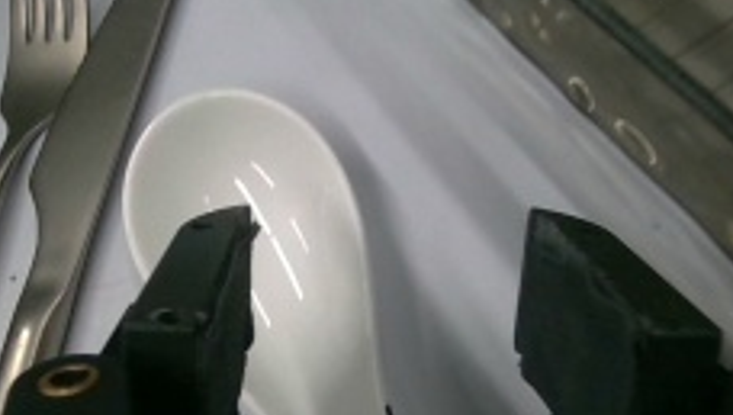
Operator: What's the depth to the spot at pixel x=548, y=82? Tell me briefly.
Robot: Looks like 148mm.
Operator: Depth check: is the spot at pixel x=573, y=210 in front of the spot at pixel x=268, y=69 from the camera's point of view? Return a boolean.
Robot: true
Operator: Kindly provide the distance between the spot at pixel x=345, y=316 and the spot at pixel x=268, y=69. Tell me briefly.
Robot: 65mm or so.
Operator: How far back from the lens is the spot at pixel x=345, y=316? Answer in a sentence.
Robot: Its depth is about 131mm.
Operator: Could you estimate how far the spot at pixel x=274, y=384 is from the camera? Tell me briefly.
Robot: 130mm.
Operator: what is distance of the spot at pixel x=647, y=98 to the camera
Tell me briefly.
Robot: Approximately 117mm.
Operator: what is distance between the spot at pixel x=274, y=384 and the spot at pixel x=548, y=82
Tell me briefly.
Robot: Around 83mm.
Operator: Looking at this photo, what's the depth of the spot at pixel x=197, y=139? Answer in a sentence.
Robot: The camera is 121mm from the spot at pixel x=197, y=139.
